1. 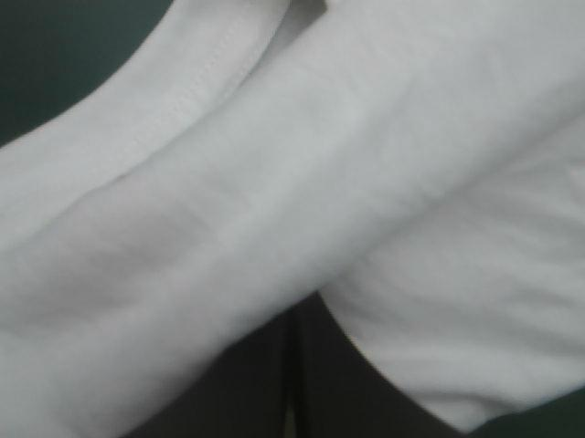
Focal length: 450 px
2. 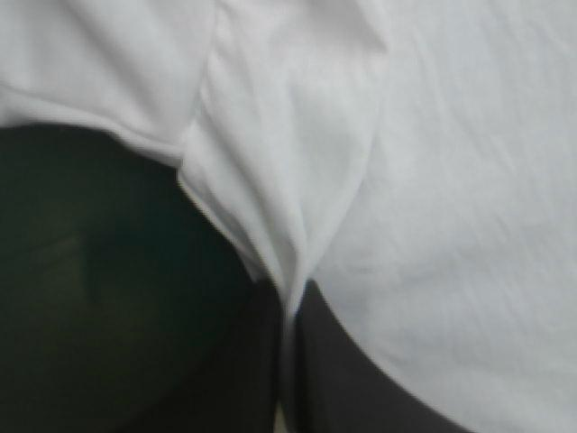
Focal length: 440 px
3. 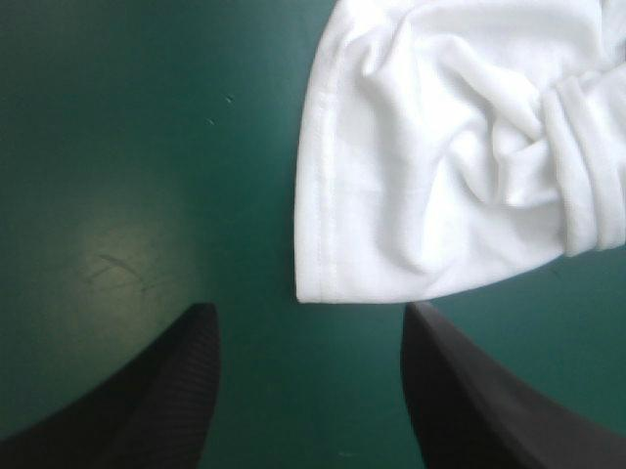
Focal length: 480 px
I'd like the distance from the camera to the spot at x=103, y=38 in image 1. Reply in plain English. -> Approximately 11.3 cm.
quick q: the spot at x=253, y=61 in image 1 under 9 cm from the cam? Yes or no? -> No
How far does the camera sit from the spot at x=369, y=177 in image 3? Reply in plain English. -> Approximately 21.7 cm.
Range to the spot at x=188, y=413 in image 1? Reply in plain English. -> Roughly 6.4 cm.
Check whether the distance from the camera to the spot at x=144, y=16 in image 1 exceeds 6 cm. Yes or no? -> Yes
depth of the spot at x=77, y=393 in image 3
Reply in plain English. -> 24.5 cm.
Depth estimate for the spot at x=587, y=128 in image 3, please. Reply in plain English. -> The spot at x=587, y=128 in image 3 sits about 20.5 cm away.
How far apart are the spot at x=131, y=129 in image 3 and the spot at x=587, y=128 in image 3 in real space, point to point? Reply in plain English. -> The distance is about 20.6 cm.
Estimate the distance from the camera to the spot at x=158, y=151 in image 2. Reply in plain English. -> I'd say 12.2 cm.
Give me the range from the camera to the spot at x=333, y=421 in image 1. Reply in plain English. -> Around 6.1 cm.
